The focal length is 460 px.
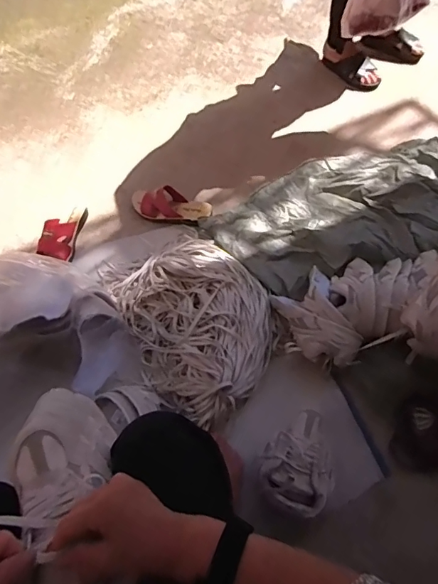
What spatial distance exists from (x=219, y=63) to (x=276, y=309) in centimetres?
101.2

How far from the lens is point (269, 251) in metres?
1.119

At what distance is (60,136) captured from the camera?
4.609 feet

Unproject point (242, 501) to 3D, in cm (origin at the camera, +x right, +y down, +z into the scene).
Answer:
(4.4, 40.2, 87.7)

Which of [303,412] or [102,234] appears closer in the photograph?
[303,412]

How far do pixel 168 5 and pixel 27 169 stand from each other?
3.112ft

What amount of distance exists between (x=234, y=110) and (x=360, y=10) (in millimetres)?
454

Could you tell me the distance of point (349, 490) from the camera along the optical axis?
877mm

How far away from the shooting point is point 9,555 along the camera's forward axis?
0.417 m

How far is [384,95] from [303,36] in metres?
0.410

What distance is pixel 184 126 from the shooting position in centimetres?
141.6

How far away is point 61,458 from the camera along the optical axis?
51.3 cm

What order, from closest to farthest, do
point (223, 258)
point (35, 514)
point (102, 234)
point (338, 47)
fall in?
1. point (35, 514)
2. point (223, 258)
3. point (102, 234)
4. point (338, 47)

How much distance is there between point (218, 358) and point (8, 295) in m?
0.422

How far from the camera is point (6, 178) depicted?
1312 millimetres

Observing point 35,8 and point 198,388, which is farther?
point 35,8

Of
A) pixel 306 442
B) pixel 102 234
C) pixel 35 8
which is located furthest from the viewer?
pixel 35 8

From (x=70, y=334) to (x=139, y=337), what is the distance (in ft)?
0.609

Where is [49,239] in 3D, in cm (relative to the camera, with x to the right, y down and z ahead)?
(-42.3, -13.0, 112.3)

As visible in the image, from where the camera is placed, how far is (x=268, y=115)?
143.3cm

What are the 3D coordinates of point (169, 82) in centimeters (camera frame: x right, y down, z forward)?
(-16.8, -71.2, 154.2)

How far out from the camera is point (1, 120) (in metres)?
1.507

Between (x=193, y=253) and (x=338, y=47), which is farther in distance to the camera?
(x=338, y=47)
